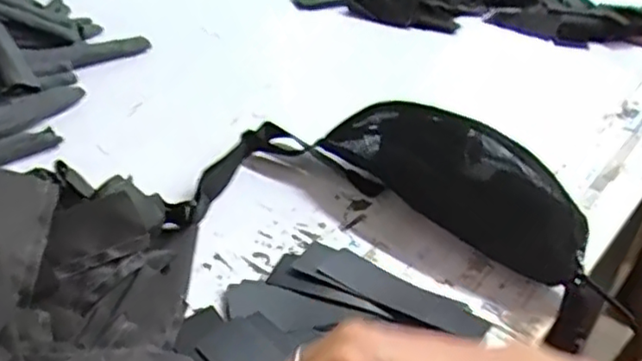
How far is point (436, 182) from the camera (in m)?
0.61
